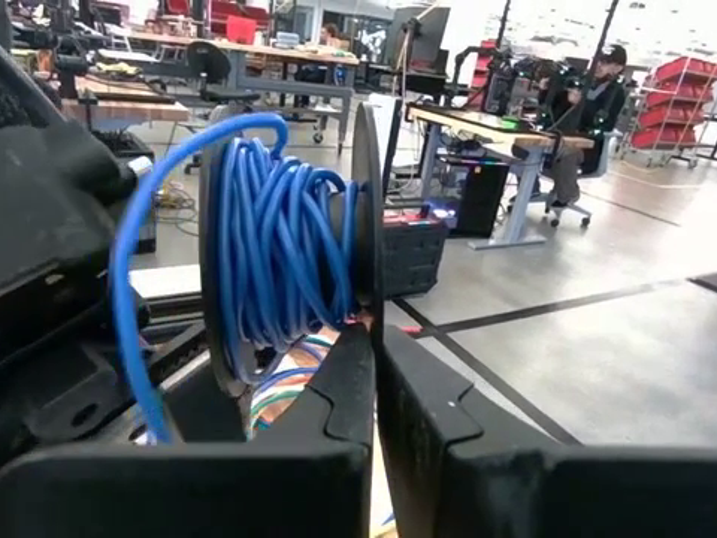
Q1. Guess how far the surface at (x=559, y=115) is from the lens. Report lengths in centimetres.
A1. 329.8

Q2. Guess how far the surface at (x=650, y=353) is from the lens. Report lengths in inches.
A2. 89.8

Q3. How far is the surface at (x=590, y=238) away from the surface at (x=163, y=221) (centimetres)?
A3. 310.5

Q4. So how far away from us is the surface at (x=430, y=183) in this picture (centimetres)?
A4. 369.1

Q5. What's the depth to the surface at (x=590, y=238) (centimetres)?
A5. 377.9

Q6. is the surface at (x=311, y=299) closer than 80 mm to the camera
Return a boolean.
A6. false

